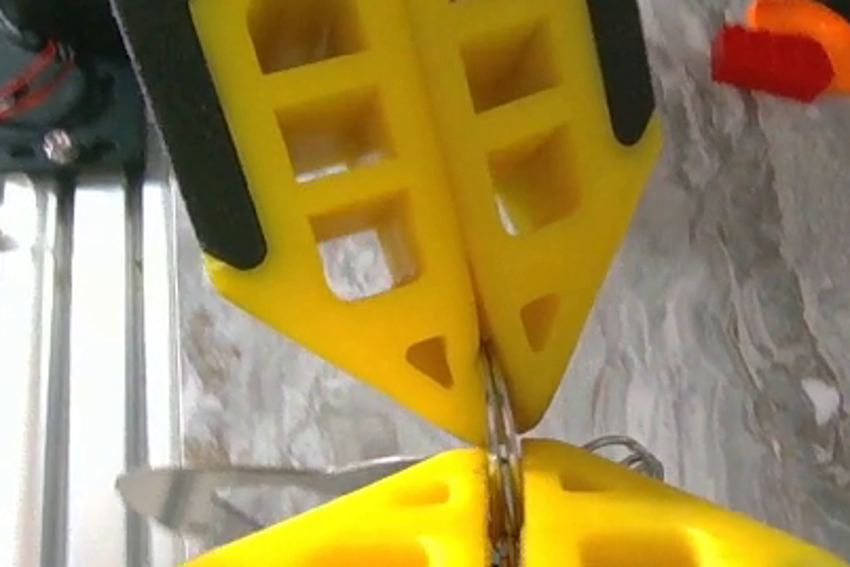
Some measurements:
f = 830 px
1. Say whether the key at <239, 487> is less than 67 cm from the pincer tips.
Yes
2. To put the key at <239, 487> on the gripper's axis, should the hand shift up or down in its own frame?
Down
